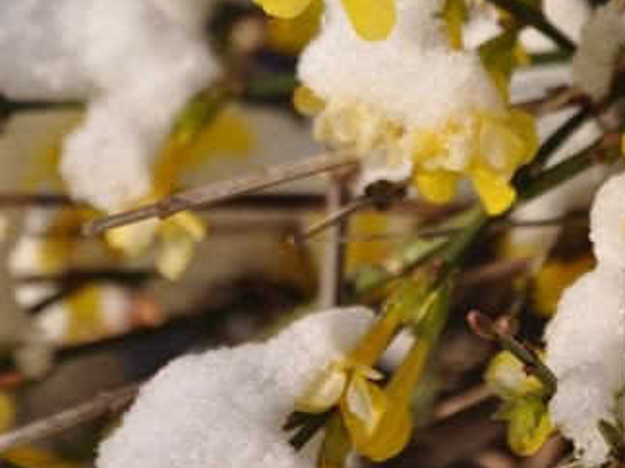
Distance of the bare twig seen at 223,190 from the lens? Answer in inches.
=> Approximately 14.0in.
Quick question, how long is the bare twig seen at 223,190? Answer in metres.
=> It comes to about 0.043m.
